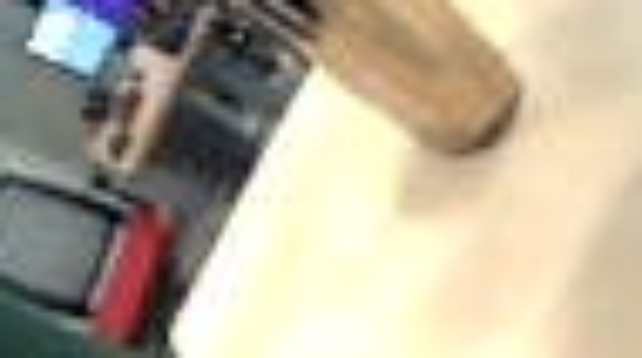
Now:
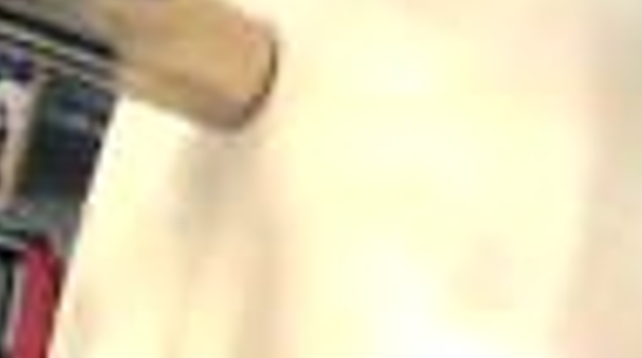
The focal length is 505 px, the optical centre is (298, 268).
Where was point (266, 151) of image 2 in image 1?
[487, 184]
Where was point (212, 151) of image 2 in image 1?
[419, 170]
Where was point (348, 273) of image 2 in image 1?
[585, 326]
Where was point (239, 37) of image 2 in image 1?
[490, 64]
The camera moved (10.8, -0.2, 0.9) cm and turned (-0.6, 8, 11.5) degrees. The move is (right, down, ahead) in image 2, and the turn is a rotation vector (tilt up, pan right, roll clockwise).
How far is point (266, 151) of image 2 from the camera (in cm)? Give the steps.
In image 1: (487, 184)
Lens distortion: too large to triangulate
Depth by eye ≈ 37.8 cm
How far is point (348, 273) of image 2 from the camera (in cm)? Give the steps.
In image 1: (585, 326)
Lens distortion: too large to triangulate
Depth by eye ≈ 29.5 cm
